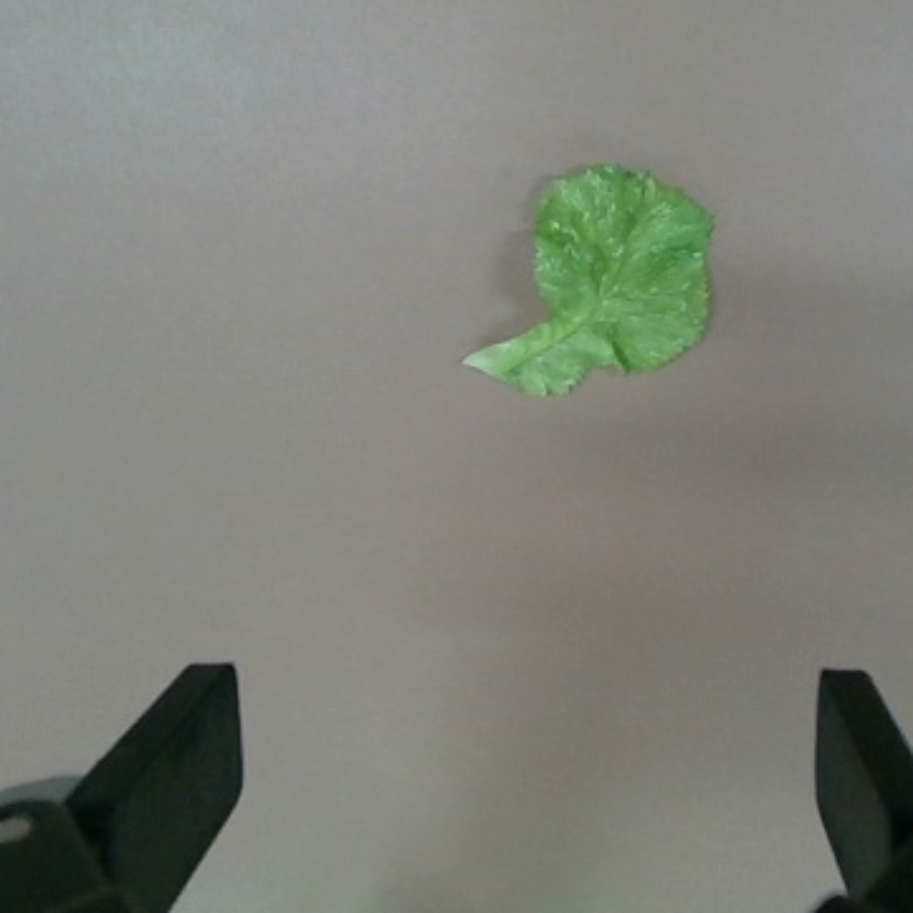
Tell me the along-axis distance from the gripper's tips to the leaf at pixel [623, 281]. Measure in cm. 44.3
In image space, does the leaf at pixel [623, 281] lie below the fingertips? no
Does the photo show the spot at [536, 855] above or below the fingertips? below
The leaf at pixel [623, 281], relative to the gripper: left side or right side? right
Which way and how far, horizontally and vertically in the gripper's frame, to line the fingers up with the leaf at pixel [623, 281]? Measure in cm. 3.0 right, 6.8 up
